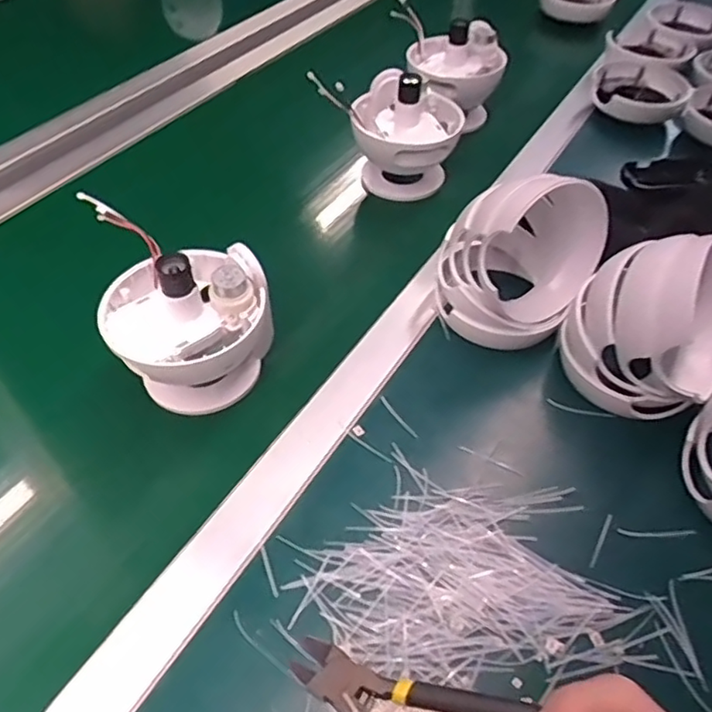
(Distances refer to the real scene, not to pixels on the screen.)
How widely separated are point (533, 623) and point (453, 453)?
0.128m

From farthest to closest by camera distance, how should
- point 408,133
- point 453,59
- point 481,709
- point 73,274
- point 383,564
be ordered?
point 73,274
point 453,59
point 408,133
point 383,564
point 481,709

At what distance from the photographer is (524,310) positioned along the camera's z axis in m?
0.507

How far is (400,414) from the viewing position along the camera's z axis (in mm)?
481

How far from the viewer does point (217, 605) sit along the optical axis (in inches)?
14.98

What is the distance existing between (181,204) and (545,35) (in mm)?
777

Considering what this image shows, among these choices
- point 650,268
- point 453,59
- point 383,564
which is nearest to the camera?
point 383,564

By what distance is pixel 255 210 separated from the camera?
0.804 meters

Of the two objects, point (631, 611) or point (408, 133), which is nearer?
point (631, 611)

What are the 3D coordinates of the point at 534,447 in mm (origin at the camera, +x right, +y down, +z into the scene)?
(134, 69, 465)

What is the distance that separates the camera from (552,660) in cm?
36.5

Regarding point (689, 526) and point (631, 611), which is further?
point (689, 526)

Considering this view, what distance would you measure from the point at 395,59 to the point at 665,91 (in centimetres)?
40.1

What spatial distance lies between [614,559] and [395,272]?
44.0 centimetres

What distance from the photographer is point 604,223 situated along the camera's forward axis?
0.502m

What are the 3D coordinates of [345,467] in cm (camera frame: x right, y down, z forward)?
(-0.8, 8.1, 44.9)

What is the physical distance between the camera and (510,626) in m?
0.376

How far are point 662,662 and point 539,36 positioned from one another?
112.4 cm

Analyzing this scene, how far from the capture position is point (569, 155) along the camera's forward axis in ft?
3.015

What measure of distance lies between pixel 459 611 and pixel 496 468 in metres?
0.112

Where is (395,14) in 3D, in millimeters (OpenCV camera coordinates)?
(50, -425, 769)

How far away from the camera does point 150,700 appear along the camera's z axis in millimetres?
349

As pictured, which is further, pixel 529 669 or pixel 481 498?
pixel 481 498
